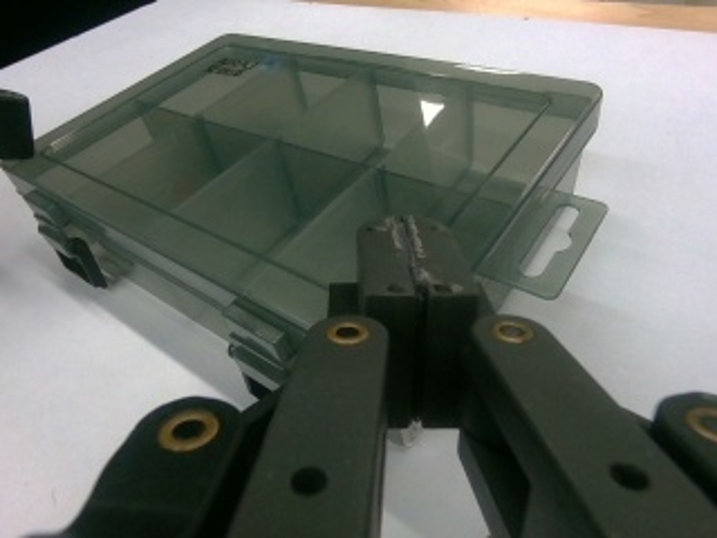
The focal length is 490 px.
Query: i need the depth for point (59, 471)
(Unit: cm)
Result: 14.8 cm
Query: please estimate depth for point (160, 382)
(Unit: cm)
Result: 16.6 cm
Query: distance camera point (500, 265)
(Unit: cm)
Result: 12.8 cm
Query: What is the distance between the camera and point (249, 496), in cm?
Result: 4.7 cm
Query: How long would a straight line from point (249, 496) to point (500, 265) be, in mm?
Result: 96 mm
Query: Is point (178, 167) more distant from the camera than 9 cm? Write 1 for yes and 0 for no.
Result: 1
